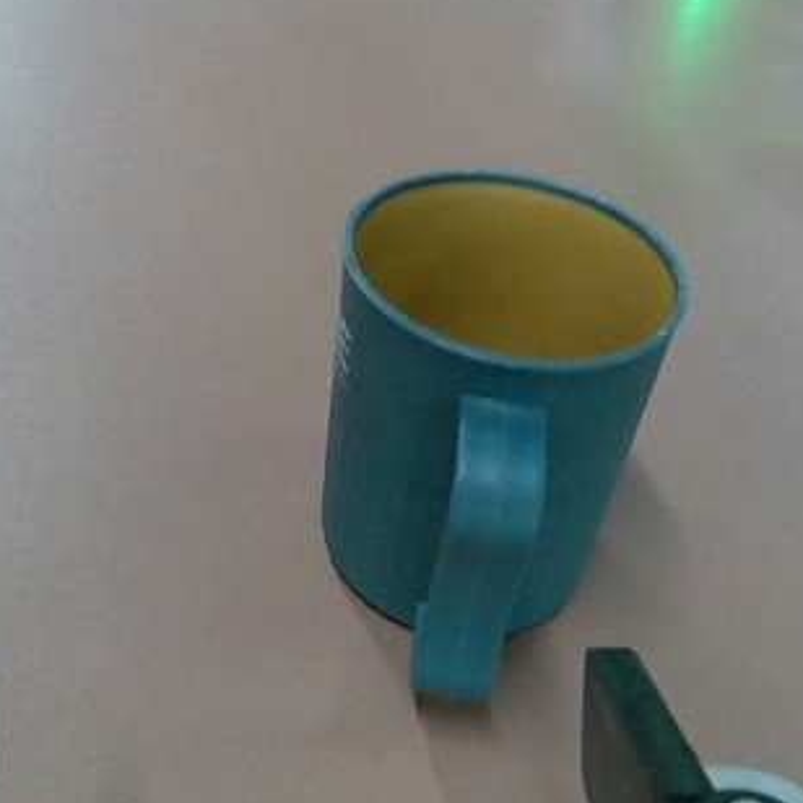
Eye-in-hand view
Select the object that is smaller in real life: the handle or the cup. handle
The cup remains still. In the picture, must the handle travel down or up to get to it? up
